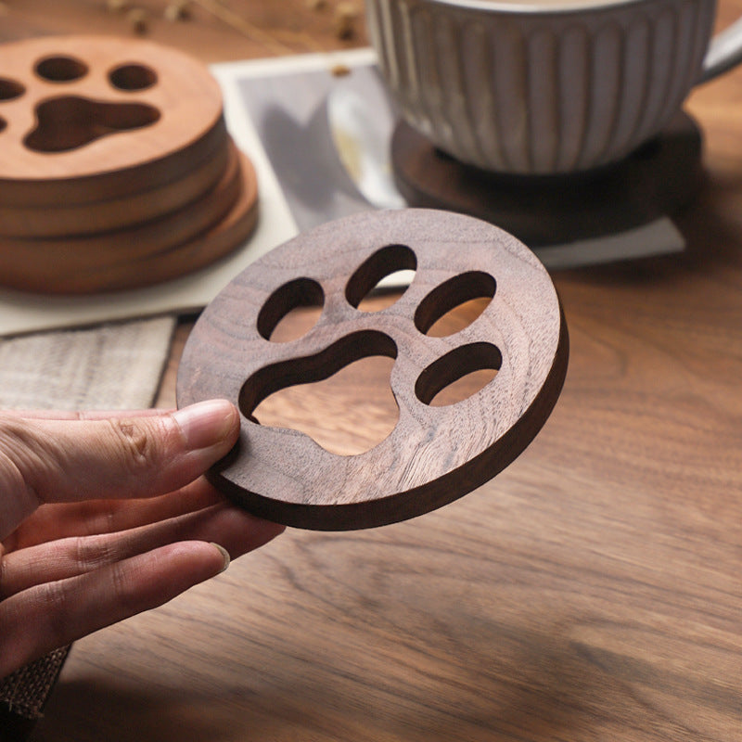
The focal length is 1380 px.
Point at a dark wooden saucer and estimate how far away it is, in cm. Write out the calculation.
Pixel: (556, 196)
Opposite edges: (400, 190), (697, 187)
Apparent size = sqrt((697 - 400)^2 + (190 - 187)^2) = 297 px
Physical size: about 9.8 cm
Depth = focal length * physical size / apparent size = 1380 * 9.8 / 297 = 45.5 cm
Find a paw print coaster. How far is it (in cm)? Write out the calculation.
Pixel: (397, 334)
Opposite edges: (180, 403), (558, 300)
Apparent size = sqrt((558 - 180)^2 + (403 - 300)^2) = 392 px
Physical size: about 9.7 cm
Depth = focal length * physical size / apparent size = 1380 * 9.7 / 392 = 34.1 cm
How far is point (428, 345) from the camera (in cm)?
34.2
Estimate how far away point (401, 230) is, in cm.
37.0
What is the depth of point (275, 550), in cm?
36.0
